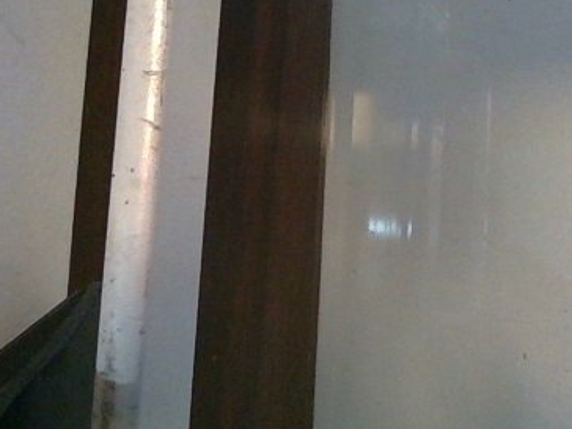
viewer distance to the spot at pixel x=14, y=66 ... 9.6 centimeters
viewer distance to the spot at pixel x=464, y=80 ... 24.5 centimeters
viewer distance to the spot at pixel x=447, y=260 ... 24.3 centimeters
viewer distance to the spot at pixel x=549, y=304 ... 22.5 centimeters
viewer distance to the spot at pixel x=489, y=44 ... 24.1 centimeters
